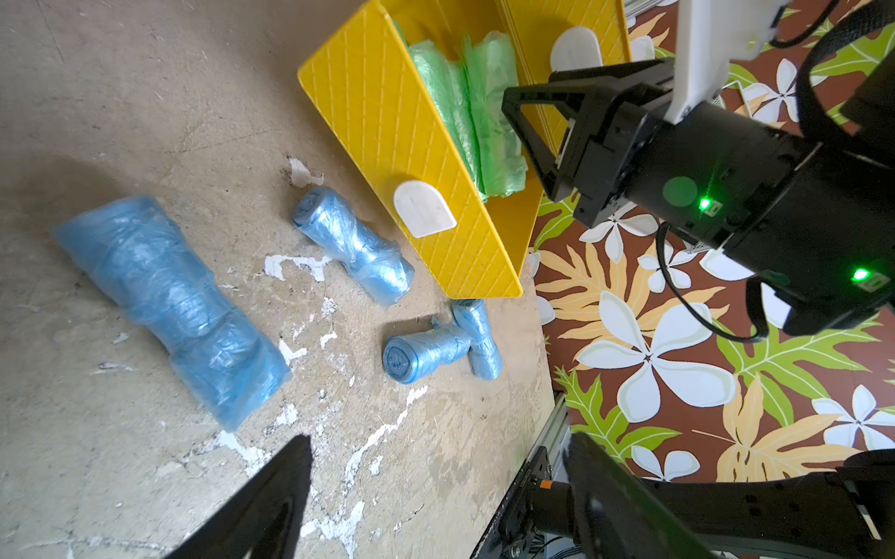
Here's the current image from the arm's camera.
Measured from the fingertips, the yellow drawer at (x=361, y=82) is 16.3 cm away.
